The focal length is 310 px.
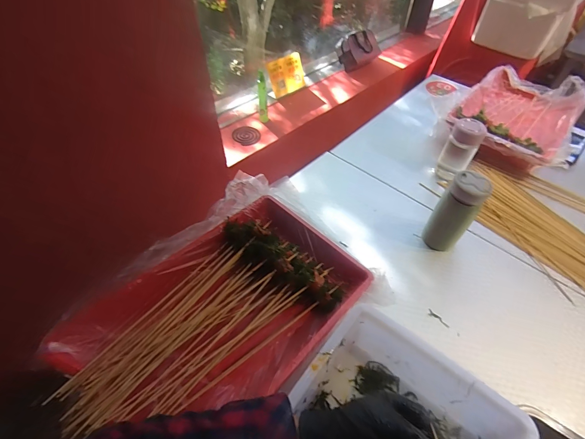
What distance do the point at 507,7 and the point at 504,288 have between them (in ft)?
4.322

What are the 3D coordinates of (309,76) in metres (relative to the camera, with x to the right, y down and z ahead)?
(0.085, -0.693, 1.475)

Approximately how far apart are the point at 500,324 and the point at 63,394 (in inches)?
25.24

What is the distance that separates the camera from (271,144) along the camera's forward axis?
1206 millimetres

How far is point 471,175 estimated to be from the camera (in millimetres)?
489

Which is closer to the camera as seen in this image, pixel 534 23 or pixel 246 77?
pixel 534 23

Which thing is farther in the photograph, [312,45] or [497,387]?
[312,45]

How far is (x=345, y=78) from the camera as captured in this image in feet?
4.887

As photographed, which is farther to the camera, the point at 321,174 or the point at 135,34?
the point at 321,174

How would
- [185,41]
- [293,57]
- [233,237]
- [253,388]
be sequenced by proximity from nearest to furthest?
[253,388]
[233,237]
[185,41]
[293,57]

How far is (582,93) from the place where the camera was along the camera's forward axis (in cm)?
77.7

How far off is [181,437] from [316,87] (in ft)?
4.659

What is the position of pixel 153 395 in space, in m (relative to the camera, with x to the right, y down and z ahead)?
(-0.174, 0.222, 0.403)

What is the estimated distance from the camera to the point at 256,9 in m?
2.192

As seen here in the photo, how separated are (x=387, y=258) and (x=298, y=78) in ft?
3.533

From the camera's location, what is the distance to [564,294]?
1.726 feet

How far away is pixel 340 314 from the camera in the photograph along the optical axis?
0.439 meters

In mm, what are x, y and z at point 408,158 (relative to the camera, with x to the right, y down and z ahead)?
(299, -156, 770)

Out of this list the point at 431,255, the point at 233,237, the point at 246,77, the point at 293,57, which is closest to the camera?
the point at 233,237

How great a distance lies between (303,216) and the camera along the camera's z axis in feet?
1.815

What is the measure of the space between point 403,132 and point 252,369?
70.1cm

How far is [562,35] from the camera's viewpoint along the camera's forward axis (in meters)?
1.340

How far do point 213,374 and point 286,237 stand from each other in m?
0.262
